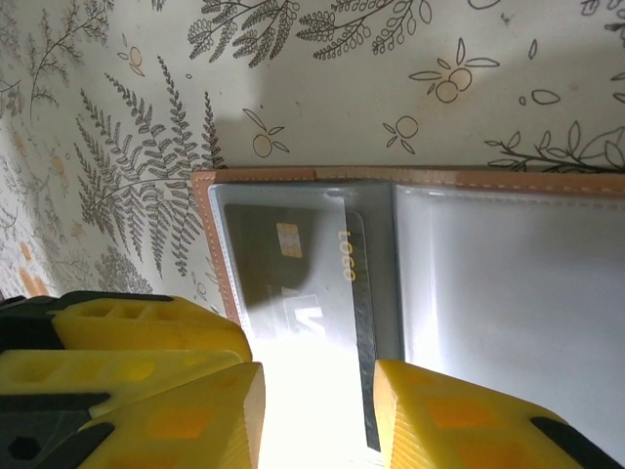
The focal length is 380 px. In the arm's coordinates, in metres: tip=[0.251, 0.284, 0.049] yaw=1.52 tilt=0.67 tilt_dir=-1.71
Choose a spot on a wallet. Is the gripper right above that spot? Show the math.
Wallet: at (480, 277)
Going straight down, the gripper lands at: (377, 324)
Error right in the image ≈ 0.025 m
Error up in the image ≈ 0.020 m
Image right, in the arm's axes = (cos(yaw), sin(yaw)) = (cos(1.52), sin(1.52)) = (0.051, 0.999)
Image up, in the arm's axes = (-sin(yaw), cos(yaw)) = (-0.999, 0.051)
Move = error right * image right + error up * image up = 0.025 * (0.051, 0.999) + 0.020 * (-0.999, 0.051) = (-0.019, 0.026) m
Target = tip + move = (0.251, 0.284) + (-0.019, 0.026) = (0.232, 0.310) m
Distance to move = sqrt((-0.019)^2 + 0.026^2) = 0.032 m
Lined up (within 0.02 m)? 0.032 >= 0.02, so no
